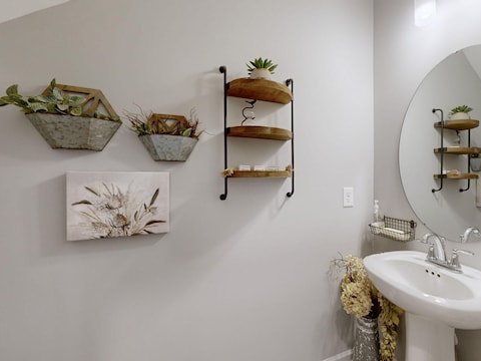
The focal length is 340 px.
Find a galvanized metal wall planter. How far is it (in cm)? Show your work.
Position in the image: (168, 146)
Edges: (140, 140), (193, 148)
Apparent size = sqrt((193 - 140)^2 + (148 - 140)^2) = 54 px
Actual size ≈ 25.5 cm
Depth = focal length * actual size / apparent size = 340 * 25.5 / 54 = 160.6 cm
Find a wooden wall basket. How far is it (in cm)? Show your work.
Position in the image: (78, 124)
Edges: (35, 127), (117, 117)
Apparent size = sqrt((117 - 35)^2 + (127 - 117)^2) = 83 px
Actual size ≈ 35.2 cm
Depth = focal length * actual size / apparent size = 340 * 35.2 / 83 = 144.2 cm
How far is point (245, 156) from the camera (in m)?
1.856
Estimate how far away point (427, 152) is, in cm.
191.7
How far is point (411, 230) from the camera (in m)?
1.998
